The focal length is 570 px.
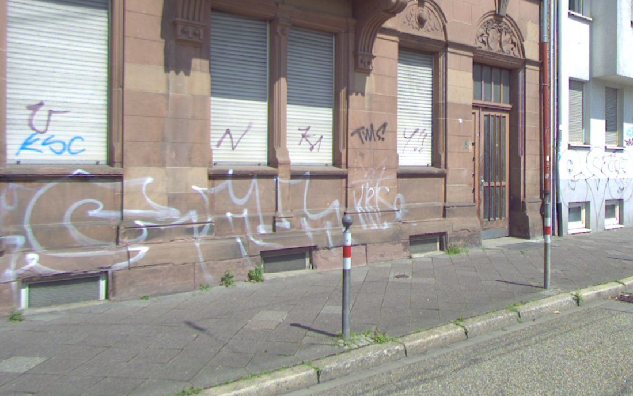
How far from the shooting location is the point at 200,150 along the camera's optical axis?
23.0 ft

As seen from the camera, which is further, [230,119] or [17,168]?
[230,119]

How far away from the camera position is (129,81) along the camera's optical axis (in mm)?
6514

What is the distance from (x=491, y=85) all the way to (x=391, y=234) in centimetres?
398

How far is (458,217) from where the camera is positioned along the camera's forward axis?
31.8 feet

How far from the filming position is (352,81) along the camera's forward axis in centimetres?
832

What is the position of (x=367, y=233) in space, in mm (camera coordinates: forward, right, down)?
(8440, 758, 497)

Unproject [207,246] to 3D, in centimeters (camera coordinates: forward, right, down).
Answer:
(700, -127, 55)

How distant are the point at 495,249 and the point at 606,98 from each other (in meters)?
5.82

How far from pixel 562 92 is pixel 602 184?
2.69 metres

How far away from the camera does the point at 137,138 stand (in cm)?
659

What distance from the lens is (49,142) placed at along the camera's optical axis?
6356 mm

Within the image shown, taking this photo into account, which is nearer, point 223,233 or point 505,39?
point 223,233

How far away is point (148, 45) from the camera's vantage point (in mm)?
6632

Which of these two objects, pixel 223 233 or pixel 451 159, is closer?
pixel 223 233

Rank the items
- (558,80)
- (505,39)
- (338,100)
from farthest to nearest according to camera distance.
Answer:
(558,80) → (505,39) → (338,100)

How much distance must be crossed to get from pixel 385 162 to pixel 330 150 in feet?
2.95

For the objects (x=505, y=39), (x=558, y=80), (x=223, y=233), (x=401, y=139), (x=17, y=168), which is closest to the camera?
(x=17, y=168)

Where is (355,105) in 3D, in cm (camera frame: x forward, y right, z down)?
(836, 57, -131)

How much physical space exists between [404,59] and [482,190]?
13.9 ft

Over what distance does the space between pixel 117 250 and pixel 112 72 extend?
1.89m

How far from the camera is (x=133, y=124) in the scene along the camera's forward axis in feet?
21.5

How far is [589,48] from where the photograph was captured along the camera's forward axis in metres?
12.2
